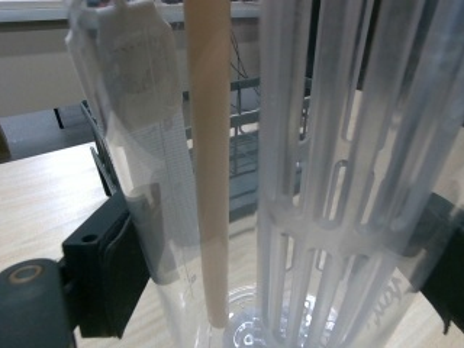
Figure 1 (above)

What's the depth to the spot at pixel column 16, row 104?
1.39 m.
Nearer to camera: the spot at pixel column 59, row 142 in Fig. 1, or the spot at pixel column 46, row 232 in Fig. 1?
The spot at pixel column 46, row 232 in Fig. 1.
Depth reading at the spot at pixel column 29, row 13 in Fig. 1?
1.27 m.
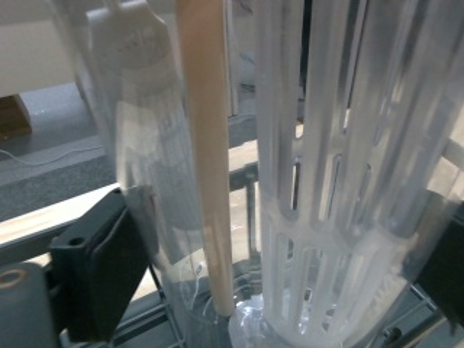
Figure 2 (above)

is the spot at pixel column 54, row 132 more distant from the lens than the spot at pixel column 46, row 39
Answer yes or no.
Yes.
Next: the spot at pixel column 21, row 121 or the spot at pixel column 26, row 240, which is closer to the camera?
The spot at pixel column 26, row 240.
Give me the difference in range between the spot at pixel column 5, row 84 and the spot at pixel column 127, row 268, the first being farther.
1.15 m.
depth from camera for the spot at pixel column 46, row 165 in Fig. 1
0.39 m.
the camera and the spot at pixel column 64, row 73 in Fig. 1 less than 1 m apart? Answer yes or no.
No.
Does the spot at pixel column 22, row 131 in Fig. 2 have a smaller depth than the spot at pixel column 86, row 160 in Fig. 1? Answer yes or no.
No.
